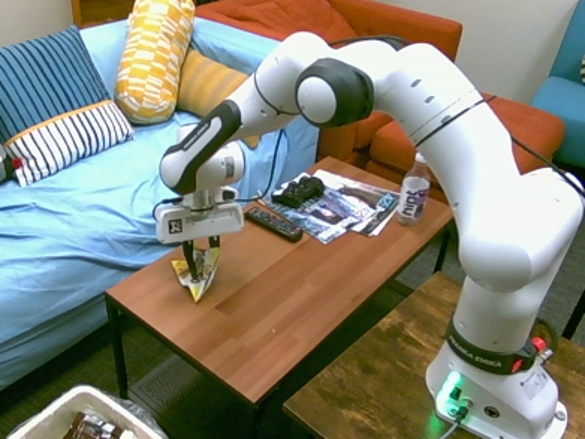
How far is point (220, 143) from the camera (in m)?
1.062
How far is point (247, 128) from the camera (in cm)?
103.9
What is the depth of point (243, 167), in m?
1.215
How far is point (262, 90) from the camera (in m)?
1.003
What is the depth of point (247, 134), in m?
1.054
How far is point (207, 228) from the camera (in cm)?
133.1
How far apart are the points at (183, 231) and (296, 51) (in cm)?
51.4
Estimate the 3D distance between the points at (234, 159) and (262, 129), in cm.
16.0
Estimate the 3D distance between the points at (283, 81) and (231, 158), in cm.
26.1
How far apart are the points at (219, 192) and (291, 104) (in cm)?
36.0
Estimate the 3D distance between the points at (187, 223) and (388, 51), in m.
0.590
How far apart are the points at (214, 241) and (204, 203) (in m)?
0.111
